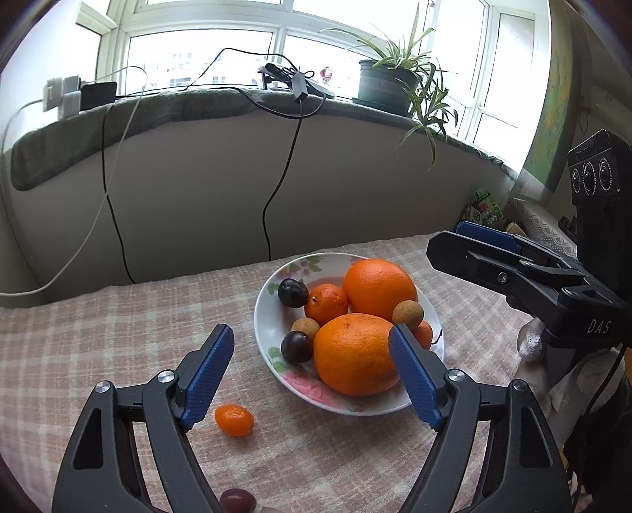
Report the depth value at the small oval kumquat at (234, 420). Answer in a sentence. The small oval kumquat at (234, 420) is at a depth of 13.4 cm.
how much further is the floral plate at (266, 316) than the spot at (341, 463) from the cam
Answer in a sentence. The distance from the camera to the floral plate at (266, 316) exceeds that to the spot at (341, 463) by 6.5 cm.
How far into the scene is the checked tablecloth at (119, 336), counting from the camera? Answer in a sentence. The estimated depth of the checked tablecloth at (119, 336) from the camera is 17.3 cm.
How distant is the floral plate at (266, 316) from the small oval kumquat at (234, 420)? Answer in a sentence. Measured in 3D, the distance from the small oval kumquat at (234, 420) to the floral plate at (266, 316) is 9.1 cm.
